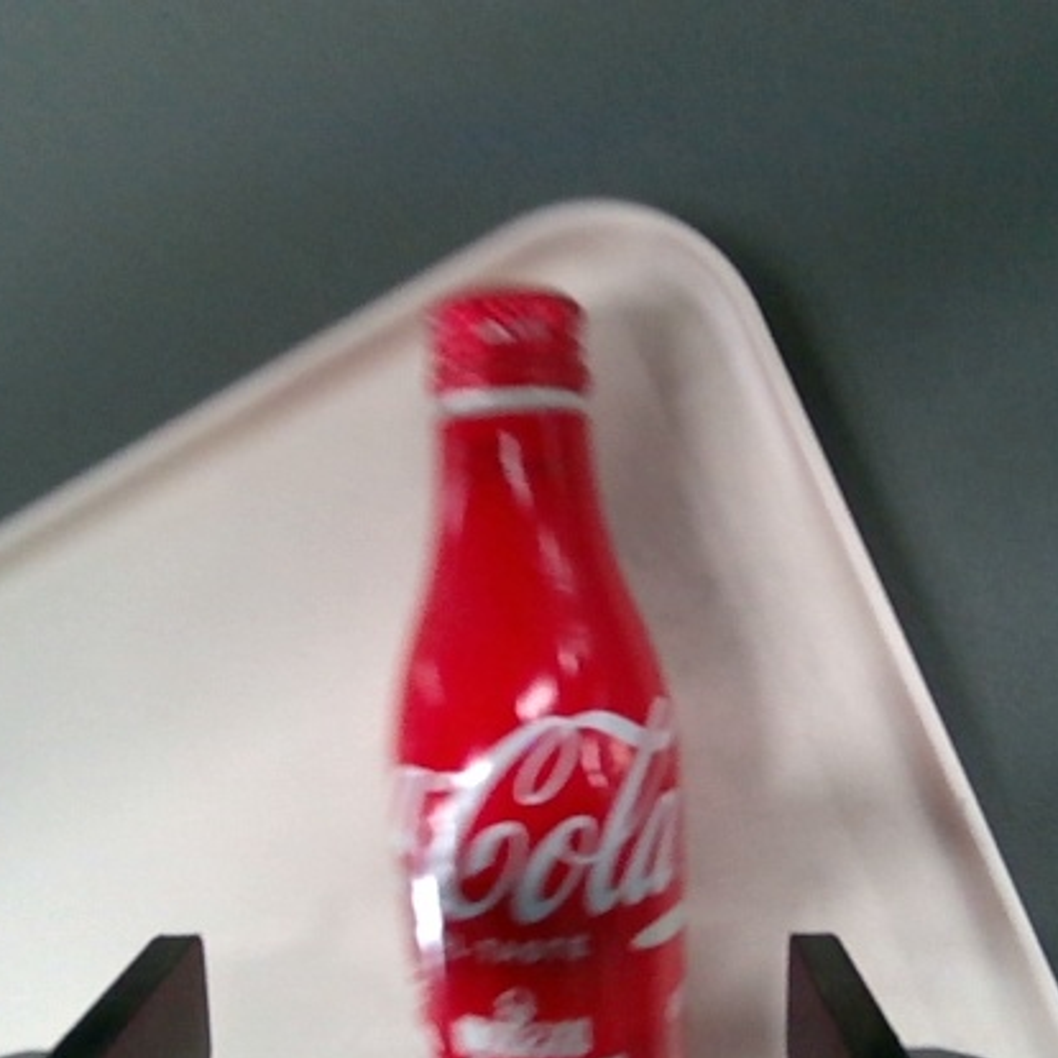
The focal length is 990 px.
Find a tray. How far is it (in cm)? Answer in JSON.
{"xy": [244, 576], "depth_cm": 23.5}
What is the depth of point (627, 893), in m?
0.17
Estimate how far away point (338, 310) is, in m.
0.23
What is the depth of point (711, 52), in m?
0.20
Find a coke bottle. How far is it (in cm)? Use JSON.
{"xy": [532, 747], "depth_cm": 16.4}
